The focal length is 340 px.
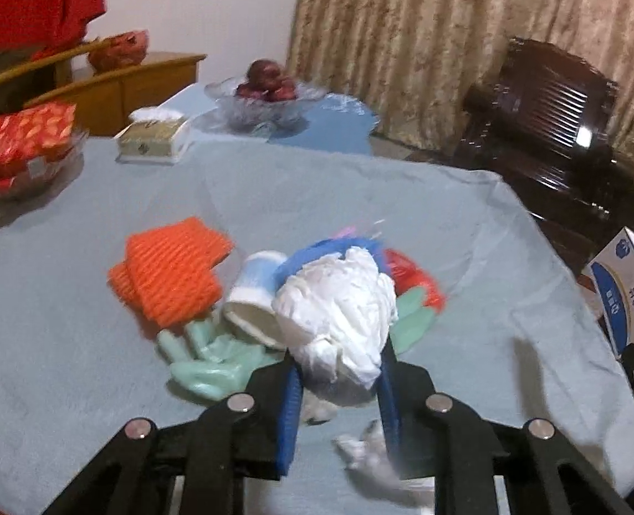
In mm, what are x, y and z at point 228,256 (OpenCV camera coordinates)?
(-101, -2, 377)

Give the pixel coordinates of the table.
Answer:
[32, 310]

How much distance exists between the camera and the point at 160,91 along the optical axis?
1193mm

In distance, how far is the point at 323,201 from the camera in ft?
1.61

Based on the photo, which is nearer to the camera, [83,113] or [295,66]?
[83,113]

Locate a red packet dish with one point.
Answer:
(24,149)

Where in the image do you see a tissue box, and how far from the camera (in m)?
[154,138], 0.511 m

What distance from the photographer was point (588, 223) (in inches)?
44.22

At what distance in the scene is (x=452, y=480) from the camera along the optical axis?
0.162ft

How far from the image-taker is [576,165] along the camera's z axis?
57.00 inches

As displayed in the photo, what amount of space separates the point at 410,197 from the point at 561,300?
283mm

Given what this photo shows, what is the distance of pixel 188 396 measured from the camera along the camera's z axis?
24.4 cm

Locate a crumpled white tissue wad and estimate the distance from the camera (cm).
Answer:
(337,315), 10.5 cm

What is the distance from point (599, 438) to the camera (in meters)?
0.21

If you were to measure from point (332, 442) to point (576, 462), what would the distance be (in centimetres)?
21.2

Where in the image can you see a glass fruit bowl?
(271, 109)

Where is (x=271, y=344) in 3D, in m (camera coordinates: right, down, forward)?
(-0.039, 0.073, 0.279)

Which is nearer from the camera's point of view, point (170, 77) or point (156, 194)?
point (156, 194)

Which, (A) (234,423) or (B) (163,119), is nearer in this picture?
(A) (234,423)

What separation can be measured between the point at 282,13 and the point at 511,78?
5.543 feet

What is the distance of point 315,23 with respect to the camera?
7.007ft

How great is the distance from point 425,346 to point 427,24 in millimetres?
2277

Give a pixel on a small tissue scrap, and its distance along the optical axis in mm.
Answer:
[376, 459], 196 mm
